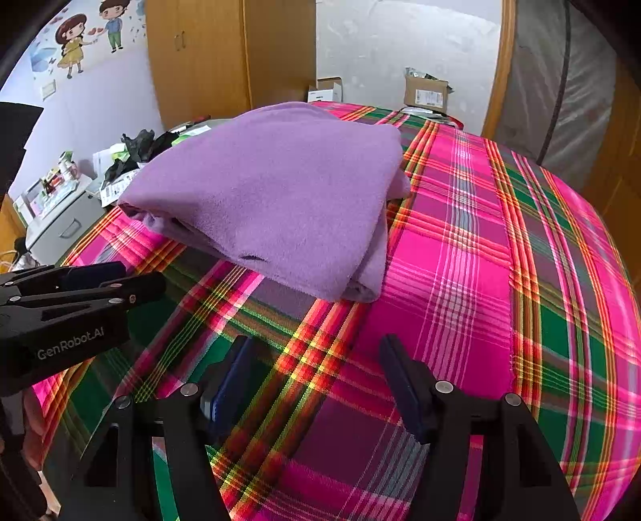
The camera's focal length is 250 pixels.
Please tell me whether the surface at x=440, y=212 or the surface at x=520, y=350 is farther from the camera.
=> the surface at x=440, y=212
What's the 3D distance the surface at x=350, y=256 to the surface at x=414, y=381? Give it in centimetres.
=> 5.8 cm
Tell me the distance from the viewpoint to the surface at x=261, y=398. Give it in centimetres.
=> 9.3 cm
